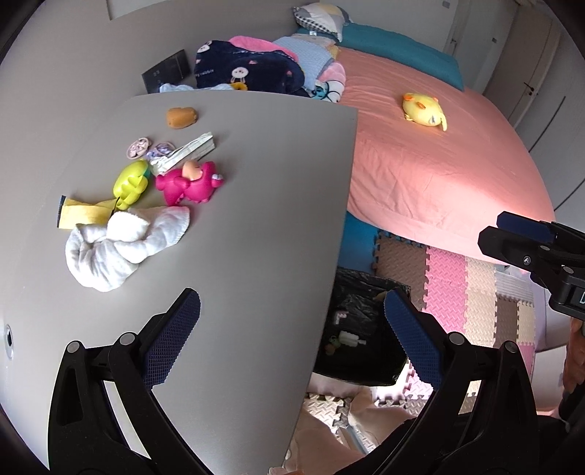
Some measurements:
Determine the distance from the grey desk at pixel x=238, y=255 to the pink toy at pixel x=188, y=182. Report lengths in inches. Just the number.

3.2

depth from camera for the pink toy at pixel x=188, y=182
Report lengths in inches. Just the number.

7.3

Now find how far the crumpled white cloth at pixel x=121, y=249 is from the yellow plush at pixel x=424, y=109. Report lengths in inches. Just the number.

40.6

What's the camera's distance to the yellow-green toy at pixel x=131, y=182? Report lengths in inches. Just the number.

7.6

